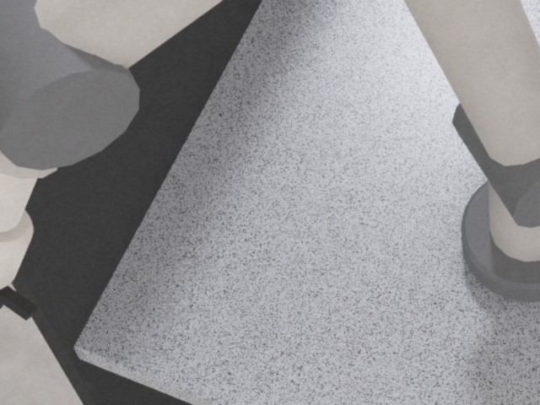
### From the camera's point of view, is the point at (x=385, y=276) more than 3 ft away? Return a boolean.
True

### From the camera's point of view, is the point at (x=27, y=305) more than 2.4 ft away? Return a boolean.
True

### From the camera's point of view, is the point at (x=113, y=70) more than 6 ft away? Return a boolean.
False

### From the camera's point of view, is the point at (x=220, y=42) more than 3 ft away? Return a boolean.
True

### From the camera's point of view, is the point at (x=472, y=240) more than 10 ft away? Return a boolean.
False

